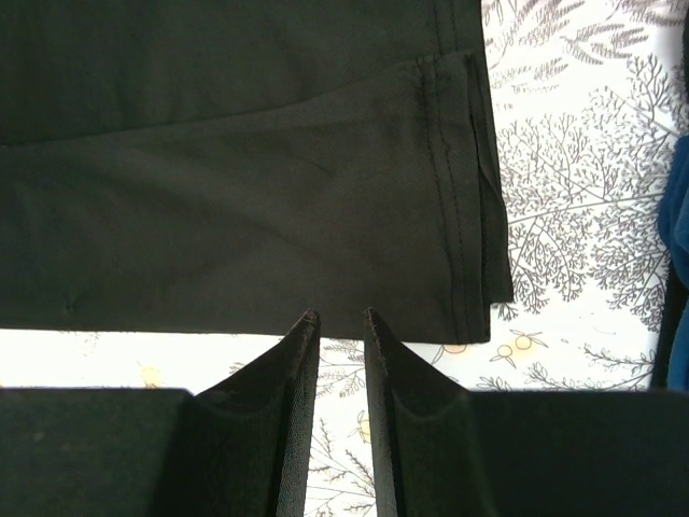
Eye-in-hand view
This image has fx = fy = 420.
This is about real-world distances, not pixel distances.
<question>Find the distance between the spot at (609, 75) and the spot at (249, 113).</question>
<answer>152 mm</answer>
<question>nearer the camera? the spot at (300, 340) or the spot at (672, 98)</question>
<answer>the spot at (300, 340)</answer>
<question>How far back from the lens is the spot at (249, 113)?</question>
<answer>200 mm</answer>
